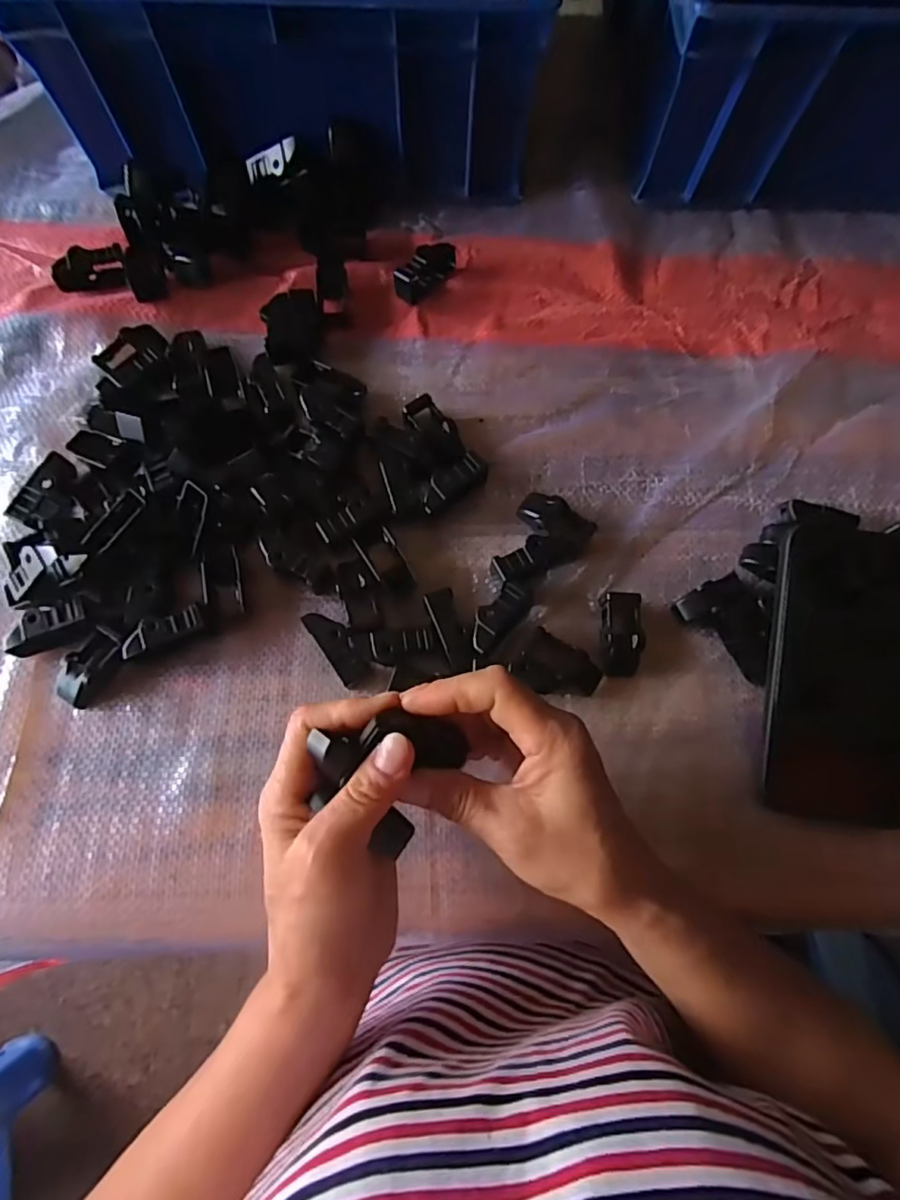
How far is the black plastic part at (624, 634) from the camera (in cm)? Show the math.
Endpoints: (620, 591), (623, 678)
Actual size ≈ 5.3 cm
Size in pixels = √((623 − 620)² + (678 − 591)²) = 87 px
Focal length ≈ 570 px
Depth = focal length × actual size / size in pixels = 570 × 5.3 / 87 = 34.7 cm
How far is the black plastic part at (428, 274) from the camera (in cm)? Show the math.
Endpoints: (398, 298), (453, 244)
Actual size ≈ 5.6 cm
Size in pixels = √((453 − 398)² + (298 − 244)²) = 77 px
Depth = focal length × actual size / size in pixels = 570 × 5.6 / 77 = 41.5 cm
